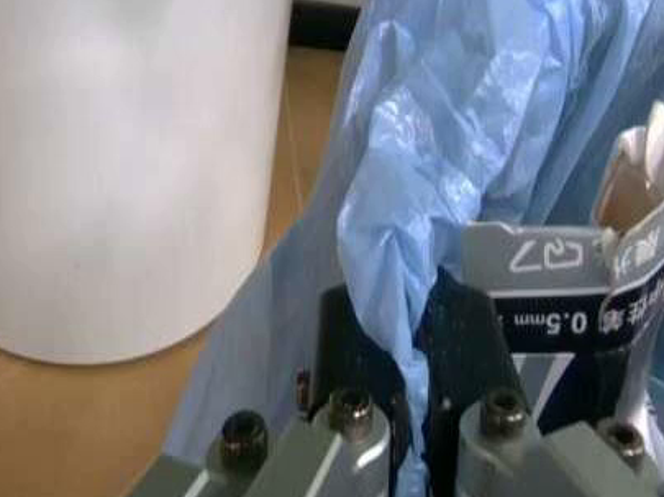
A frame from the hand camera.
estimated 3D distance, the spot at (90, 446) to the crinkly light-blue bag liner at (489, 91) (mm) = 419
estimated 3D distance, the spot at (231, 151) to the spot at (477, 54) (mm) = 344
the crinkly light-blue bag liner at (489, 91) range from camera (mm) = 120
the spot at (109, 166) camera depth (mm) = 382
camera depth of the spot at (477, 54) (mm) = 122
